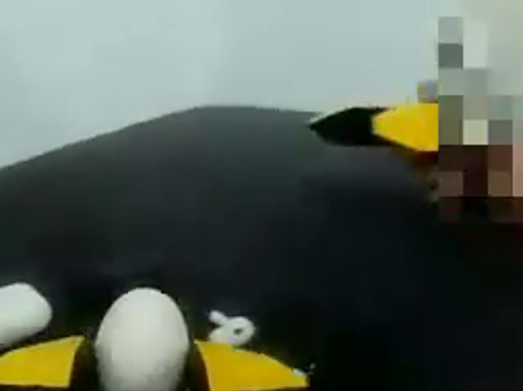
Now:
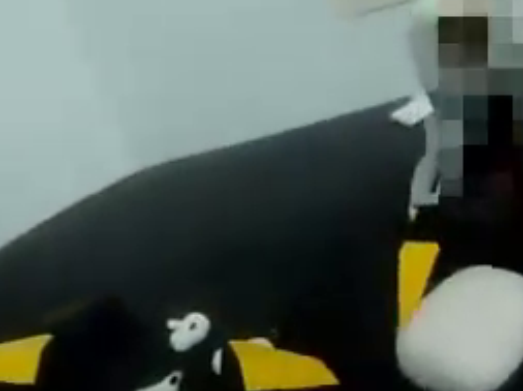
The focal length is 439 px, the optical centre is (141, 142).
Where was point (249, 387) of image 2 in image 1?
on the gripper
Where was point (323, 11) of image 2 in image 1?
[438, 13]
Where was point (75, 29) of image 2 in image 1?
out of view
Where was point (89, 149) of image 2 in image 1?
[167, 73]
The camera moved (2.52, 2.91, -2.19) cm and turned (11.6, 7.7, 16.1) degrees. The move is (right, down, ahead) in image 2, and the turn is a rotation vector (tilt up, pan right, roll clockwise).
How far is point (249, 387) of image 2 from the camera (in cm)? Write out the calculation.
In image 1: it moves with the camera, so can't triangulate
Estimated depth ≈ 8.0 cm
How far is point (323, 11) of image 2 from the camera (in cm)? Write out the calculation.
In image 1: (438, 13)
Lens distortion: too large to triangulate
Estimated depth ≈ 69.8 cm
